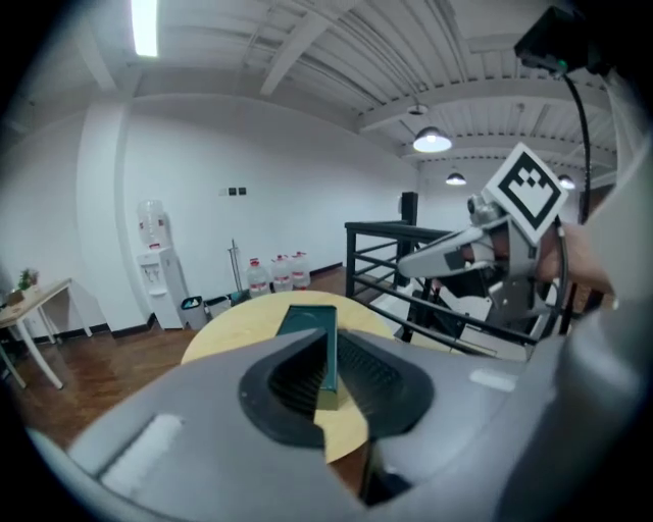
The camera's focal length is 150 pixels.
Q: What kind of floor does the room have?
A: Brown wooden-looking floor
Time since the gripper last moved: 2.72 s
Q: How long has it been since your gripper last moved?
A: It has been 2.72 seconds since the gripper last moved.
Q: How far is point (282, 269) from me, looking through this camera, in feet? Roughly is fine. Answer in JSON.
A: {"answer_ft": 6}
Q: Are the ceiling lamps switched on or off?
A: Switched on
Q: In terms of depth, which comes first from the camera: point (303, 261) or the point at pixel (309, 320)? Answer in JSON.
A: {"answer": "point at pixel (309, 320)"}
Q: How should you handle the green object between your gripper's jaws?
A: Hold it with a steady, gentle grip and keep it level as you move it.
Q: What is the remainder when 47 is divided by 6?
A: 5
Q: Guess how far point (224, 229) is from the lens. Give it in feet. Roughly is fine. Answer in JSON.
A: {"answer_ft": 5}
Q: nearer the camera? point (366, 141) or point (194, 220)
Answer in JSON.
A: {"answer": "point (194, 220)"}
